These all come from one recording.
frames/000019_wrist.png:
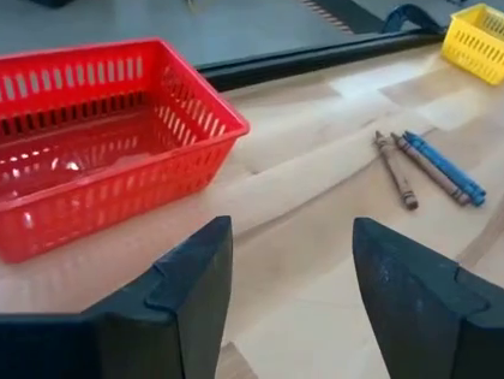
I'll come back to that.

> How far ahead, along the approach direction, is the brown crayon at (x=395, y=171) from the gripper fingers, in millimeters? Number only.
215
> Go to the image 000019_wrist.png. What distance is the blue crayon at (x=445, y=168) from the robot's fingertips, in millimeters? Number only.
281
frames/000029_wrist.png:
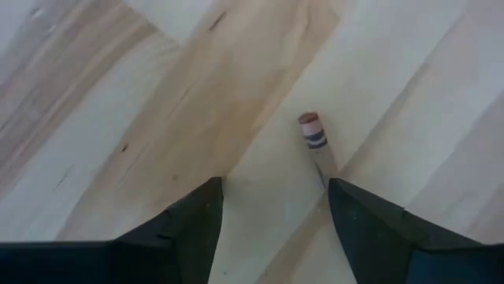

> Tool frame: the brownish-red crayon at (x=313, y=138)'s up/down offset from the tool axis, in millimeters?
20 up
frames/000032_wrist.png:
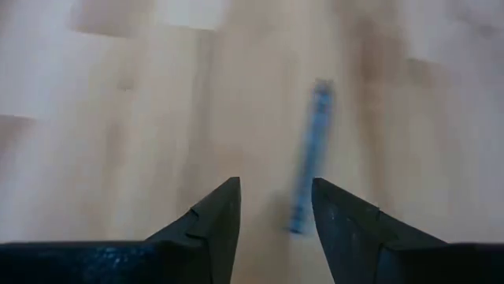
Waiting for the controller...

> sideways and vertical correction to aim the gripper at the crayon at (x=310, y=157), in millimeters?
21 right; 0 up
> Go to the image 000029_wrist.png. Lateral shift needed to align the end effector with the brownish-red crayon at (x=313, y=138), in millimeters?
15 right
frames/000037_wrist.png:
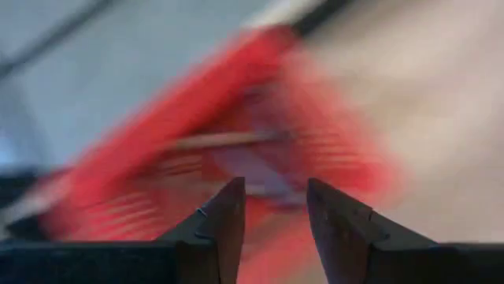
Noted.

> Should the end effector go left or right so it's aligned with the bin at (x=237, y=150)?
left
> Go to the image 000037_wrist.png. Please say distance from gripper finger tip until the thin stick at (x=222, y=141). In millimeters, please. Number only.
91
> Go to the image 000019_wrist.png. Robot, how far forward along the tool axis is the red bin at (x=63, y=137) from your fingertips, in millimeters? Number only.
159
